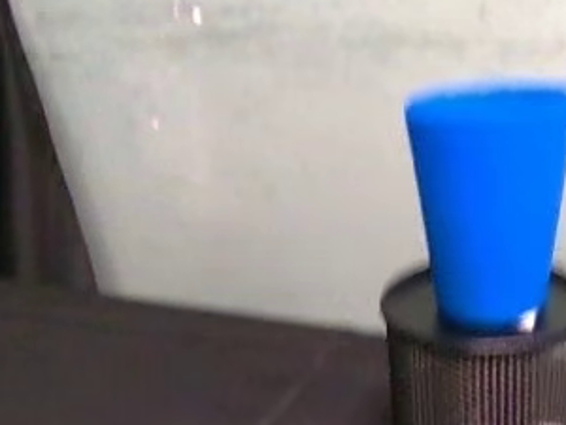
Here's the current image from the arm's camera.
> Set the gripper width for the blue cup: how wide is it?
A. 7.6 cm
B. 5.0 cm
B. 5.0 cm
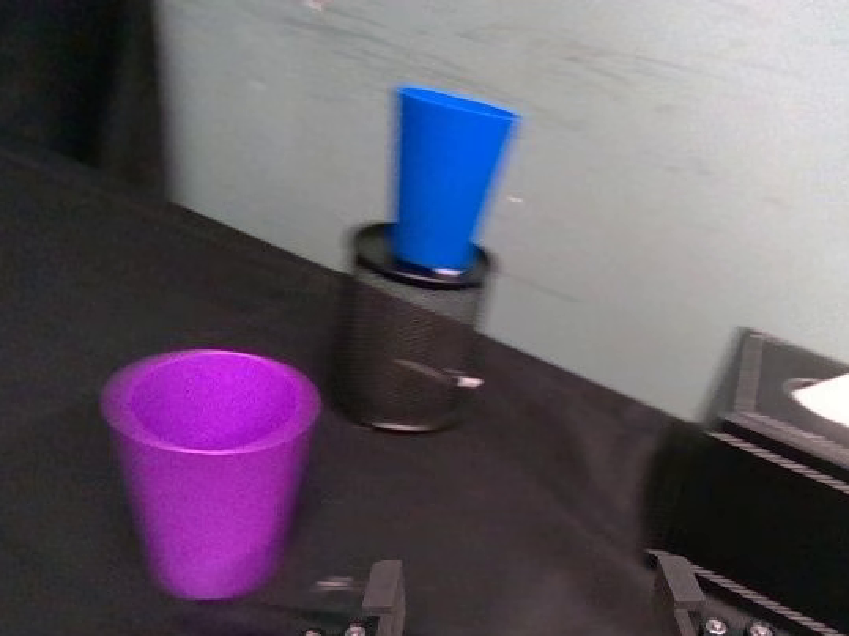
> Set the gripper width for the purple cup located at (210,425): how wide is it?
A. 0.9 cm
B. 1.7 cm
C. 6.2 cm
D. 3.2 cm
C. 6.2 cm
